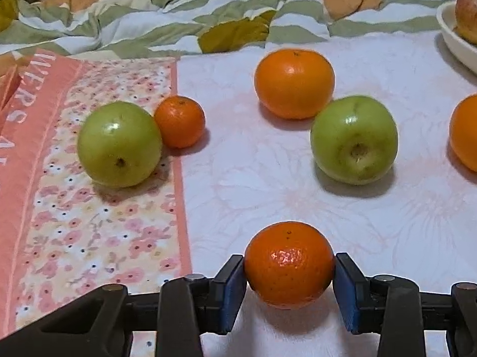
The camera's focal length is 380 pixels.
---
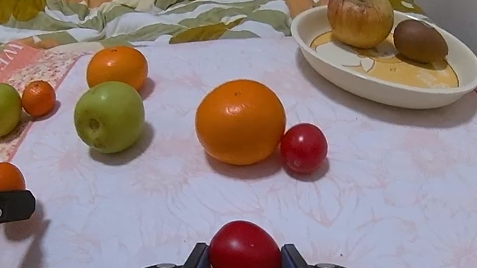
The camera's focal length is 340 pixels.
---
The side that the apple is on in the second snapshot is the left.
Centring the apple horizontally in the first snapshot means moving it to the left.
